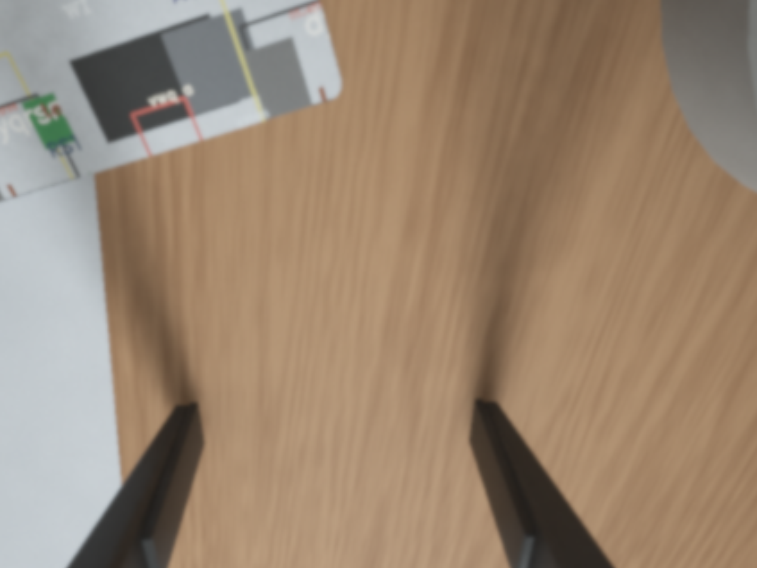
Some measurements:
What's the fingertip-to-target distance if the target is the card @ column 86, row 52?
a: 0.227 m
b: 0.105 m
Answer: b
